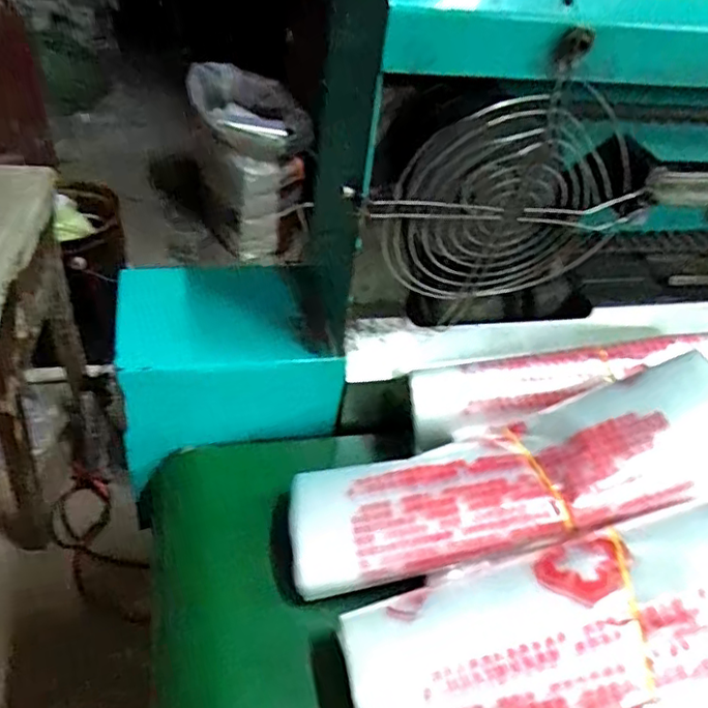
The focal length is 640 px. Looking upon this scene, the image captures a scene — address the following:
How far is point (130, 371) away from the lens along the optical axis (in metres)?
0.45

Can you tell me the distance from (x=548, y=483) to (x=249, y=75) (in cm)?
163.4

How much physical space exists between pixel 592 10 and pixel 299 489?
34.5 centimetres

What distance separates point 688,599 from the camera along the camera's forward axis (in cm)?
33.6

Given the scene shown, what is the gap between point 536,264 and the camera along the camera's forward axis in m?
0.47

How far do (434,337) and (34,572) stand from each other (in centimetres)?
93.5

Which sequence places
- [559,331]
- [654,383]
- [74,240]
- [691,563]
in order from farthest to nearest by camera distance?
[74,240] → [559,331] → [654,383] → [691,563]

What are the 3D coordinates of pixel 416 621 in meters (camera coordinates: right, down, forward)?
(0.036, 0.154, 0.368)

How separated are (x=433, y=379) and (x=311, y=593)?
18.1 cm

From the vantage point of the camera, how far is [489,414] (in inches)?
19.19

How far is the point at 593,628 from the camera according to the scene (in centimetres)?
33.9

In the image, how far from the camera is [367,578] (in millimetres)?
405

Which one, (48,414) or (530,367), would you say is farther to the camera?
(48,414)

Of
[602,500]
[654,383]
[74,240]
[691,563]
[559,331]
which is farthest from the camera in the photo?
[74,240]

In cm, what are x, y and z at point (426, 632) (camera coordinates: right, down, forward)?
(4.1, 15.8, 36.1)

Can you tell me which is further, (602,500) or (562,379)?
(562,379)

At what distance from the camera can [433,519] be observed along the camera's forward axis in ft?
1.33

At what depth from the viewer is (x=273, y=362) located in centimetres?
47.8

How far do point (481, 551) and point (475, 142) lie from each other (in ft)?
0.81

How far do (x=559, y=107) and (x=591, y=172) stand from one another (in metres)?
0.07

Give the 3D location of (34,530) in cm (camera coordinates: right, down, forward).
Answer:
(-55.8, 30.8, 111.5)

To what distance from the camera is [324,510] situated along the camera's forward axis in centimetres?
42.8

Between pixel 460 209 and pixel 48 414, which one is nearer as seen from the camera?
pixel 460 209
